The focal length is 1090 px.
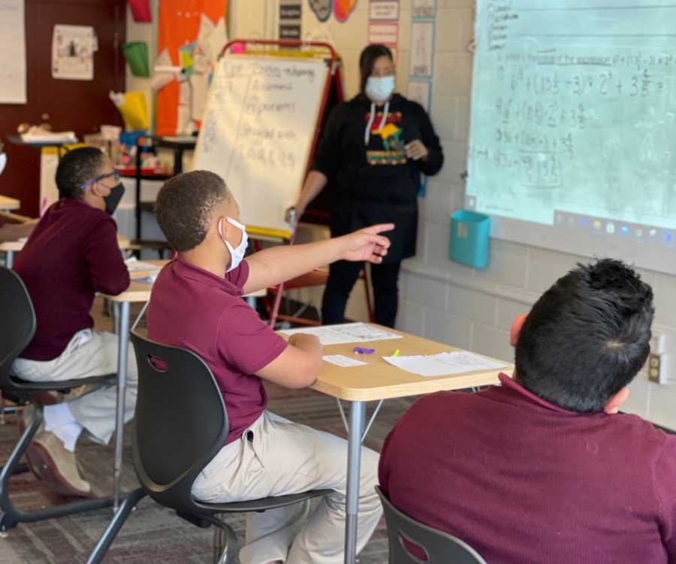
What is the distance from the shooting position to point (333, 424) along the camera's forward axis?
454 cm

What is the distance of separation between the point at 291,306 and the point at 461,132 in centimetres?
183

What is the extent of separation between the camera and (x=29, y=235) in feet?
12.5

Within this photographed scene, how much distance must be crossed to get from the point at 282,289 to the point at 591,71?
5.86ft

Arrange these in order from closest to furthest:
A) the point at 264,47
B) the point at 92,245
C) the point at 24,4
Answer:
the point at 92,245, the point at 264,47, the point at 24,4

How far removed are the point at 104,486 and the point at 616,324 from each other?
2645 mm

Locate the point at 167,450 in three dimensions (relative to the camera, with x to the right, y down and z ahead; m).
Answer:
(-0.38, 0.38, 2.44)

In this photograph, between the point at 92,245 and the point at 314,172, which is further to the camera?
the point at 314,172

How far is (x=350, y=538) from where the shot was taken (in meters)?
2.46

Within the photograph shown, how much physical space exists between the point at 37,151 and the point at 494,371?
245 inches

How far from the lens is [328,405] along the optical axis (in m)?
4.86

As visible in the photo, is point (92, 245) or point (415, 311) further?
point (415, 311)

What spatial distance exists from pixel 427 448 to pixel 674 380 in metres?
2.80

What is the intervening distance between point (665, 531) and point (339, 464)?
1192 mm

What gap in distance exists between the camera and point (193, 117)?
24.2 feet

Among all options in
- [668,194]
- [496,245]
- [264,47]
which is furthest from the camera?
[264,47]

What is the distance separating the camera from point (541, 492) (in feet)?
4.94

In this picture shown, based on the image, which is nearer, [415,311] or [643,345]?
[643,345]

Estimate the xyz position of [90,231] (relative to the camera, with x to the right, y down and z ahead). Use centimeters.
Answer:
(-78, -16, 344)

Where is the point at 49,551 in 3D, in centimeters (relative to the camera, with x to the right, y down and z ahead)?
(-85, 80, 322)

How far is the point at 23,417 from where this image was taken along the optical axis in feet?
12.2

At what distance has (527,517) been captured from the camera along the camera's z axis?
59.6 inches

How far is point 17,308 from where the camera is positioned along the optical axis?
3.24 metres
